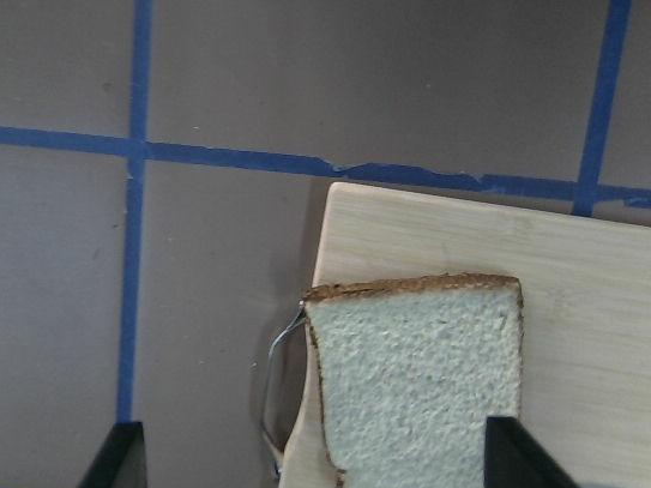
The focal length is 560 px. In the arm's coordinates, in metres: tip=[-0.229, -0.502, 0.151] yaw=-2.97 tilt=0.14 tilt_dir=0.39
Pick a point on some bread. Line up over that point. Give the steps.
Bread: at (420, 353)
Spot straight below the gripper: (326, 309)
Error right in the image ≈ 0.047 m
Error up in the image ≈ -0.023 m
Image right, in the arm's axes = (cos(yaw), sin(yaw)) = (cos(-2.97), sin(-2.97)) = (-0.985, -0.171)
Image up, in the arm's axes = (-sin(yaw), cos(yaw)) = (0.171, -0.985)
Move = error right · image right + error up · image up = 0.047 · (-0.985, -0.171) + (-0.023) · (0.171, -0.985) = (-0.050, 0.015) m
New position = tip + move = (-0.229, -0.502) + (-0.050, 0.015) = (-0.279, -0.487) m
Length of the move = √((-0.050)² + 0.015²) = 0.052 m
Already lined up (within 0.02 m)? 0.052 ≥ 0.02, so no
